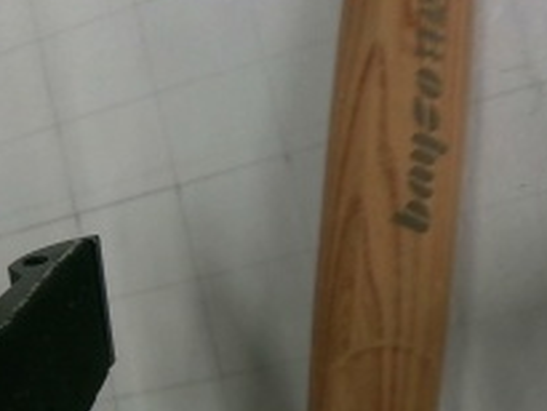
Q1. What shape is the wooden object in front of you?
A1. Long and narrow

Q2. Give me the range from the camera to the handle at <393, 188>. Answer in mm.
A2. 92

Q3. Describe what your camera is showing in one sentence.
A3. A wooden bar with dark lettering lies on a pale surface marked with grid lines, and part of a black gripper shows at the lower left.

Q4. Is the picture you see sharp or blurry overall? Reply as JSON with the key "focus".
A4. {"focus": "blurry"}

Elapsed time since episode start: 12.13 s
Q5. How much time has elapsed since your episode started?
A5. 12.13 s have elapsed since the episode started.

